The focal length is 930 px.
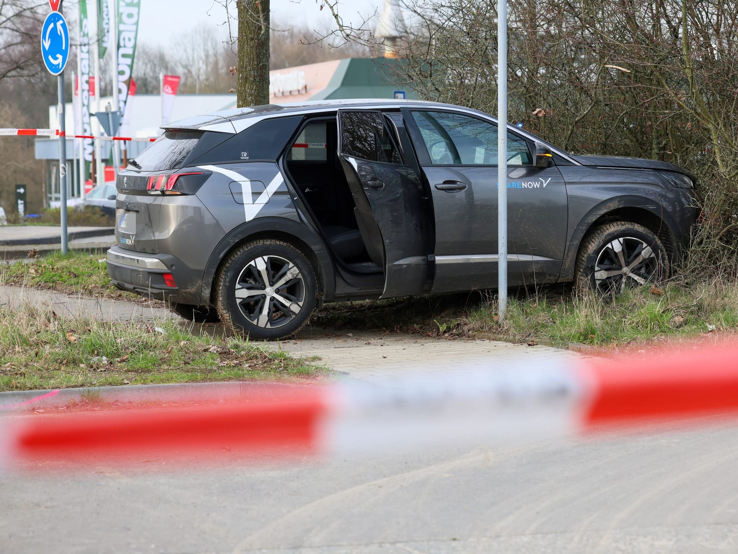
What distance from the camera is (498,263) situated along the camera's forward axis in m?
8.04

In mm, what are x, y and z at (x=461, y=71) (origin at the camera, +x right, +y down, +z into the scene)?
(1100, -2432, 11013)

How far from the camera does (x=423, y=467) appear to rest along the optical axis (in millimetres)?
4625

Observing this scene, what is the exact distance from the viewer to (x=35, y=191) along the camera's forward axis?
61.1m

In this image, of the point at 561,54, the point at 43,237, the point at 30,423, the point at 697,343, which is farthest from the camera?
the point at 43,237

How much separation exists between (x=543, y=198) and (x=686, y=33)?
2.09 m

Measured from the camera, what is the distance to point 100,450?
499 cm

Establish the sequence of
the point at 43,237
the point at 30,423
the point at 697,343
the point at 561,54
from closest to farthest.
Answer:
the point at 30,423
the point at 697,343
the point at 561,54
the point at 43,237

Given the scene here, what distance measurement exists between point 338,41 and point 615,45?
4447mm

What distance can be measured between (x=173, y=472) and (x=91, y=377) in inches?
68.2

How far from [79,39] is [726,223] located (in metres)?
28.7

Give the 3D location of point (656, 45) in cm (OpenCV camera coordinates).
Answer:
(274, -221, 886)

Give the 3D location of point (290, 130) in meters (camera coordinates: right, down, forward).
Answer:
(-0.65, -1.22, 7.79)

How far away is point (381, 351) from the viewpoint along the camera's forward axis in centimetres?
742

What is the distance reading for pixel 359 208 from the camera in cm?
787

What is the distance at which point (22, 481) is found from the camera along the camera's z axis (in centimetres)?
443

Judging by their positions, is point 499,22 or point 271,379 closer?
point 271,379

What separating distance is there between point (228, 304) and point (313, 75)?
25712 millimetres

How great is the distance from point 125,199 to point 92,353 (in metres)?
1.70

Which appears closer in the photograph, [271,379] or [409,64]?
[271,379]

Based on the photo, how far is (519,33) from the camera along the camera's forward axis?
1028 cm

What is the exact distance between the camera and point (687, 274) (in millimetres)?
8447

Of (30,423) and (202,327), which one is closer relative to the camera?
(30,423)
